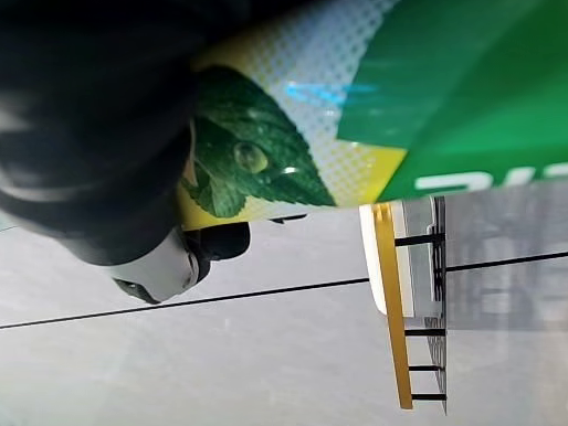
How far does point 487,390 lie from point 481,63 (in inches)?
26.71

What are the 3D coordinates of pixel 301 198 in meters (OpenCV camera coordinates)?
(0.004, -0.003, 0.079)

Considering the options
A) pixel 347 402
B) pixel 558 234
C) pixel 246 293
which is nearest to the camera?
pixel 558 234

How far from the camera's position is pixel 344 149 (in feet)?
0.227

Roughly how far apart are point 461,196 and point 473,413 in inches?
17.27

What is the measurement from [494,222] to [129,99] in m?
0.455

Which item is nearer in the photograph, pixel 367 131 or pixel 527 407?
pixel 367 131

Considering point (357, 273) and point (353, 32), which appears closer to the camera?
point (353, 32)

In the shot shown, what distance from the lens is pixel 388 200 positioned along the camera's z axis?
7.1 cm

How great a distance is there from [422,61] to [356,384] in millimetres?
652

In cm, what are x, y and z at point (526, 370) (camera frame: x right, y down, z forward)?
(36.3, 23.9, 54.7)

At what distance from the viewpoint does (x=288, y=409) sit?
2.257 feet

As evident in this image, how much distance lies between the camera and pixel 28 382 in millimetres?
786

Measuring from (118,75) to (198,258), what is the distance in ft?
0.175

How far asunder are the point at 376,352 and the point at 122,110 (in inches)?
23.33

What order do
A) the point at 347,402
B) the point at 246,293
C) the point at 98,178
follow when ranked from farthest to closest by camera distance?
1. the point at 347,402
2. the point at 246,293
3. the point at 98,178

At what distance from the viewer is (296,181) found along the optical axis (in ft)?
0.251

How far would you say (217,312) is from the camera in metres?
0.567

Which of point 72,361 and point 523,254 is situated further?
point 72,361

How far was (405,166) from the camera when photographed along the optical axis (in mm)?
67

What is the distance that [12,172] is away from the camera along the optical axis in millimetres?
60

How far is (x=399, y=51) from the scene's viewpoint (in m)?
0.069

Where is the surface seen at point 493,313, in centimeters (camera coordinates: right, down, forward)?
(28.4, 14.0, 50.1)
